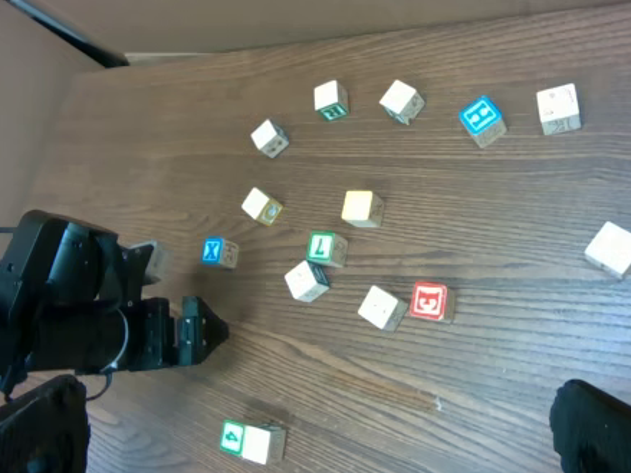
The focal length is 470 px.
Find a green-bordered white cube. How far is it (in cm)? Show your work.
Position in the image: (326, 249)
Endpoints: (308, 244), (346, 252)
Apparent size = sqrt((346 - 308)^2 + (252 - 244)^2) = 39 px
True size ≈ 4.0 cm
Distance from the camera = focal length * true size / apparent size = 470 * 4.0 / 39 = 48.2 cm
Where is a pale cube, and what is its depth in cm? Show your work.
Position in the image: (614, 249)
Endpoints: (603, 268), (626, 230)
Apparent size = sqrt((626 - 603)^2 + (268 - 230)^2) = 44 px
True size ≈ 3.3 cm
Distance from the camera = focal length * true size / apparent size = 470 * 3.3 / 44 = 35.2 cm
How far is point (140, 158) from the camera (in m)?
0.744
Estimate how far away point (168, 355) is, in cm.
44.1
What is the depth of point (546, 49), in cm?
44.8
